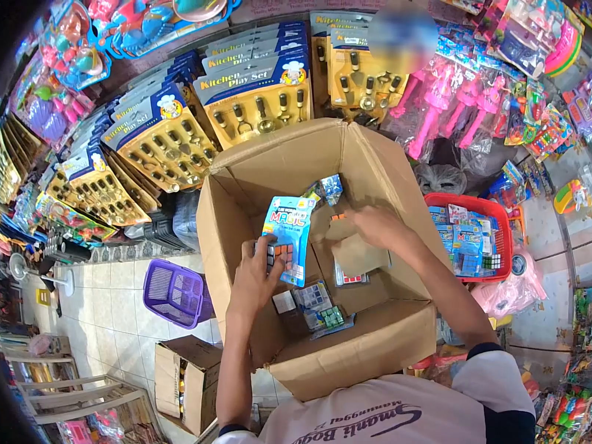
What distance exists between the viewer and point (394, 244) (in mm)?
341

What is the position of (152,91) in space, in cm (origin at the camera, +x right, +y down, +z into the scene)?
(-40.6, -35.9, 45.9)

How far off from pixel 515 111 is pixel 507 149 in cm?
44.9

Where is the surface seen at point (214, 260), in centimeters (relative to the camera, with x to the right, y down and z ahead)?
(-17.3, 7.9, 45.4)

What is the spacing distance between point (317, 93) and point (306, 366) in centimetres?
82.8

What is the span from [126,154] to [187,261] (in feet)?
3.691

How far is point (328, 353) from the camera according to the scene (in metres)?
0.343

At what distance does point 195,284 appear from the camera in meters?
1.219

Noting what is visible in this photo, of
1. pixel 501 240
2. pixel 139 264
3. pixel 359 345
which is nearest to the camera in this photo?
pixel 359 345

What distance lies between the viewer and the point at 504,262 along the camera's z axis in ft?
1.839

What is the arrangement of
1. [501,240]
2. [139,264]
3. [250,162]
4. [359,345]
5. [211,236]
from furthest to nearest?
[139,264] → [501,240] → [250,162] → [211,236] → [359,345]

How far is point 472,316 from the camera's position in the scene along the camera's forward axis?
26.0cm

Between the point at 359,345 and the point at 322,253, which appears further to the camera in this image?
the point at 322,253

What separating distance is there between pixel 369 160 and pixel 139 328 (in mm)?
2133

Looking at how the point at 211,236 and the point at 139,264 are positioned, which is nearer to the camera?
the point at 211,236

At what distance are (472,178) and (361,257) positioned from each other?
36.89 inches

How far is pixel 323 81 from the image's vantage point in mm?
672

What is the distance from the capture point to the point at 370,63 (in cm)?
45.8

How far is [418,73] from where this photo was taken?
1.698 feet

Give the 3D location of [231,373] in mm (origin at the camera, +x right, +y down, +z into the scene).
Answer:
(-111, 243, 299)

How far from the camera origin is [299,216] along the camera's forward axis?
426 millimetres

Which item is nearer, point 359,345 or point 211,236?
point 359,345

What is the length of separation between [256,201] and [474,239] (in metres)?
0.723
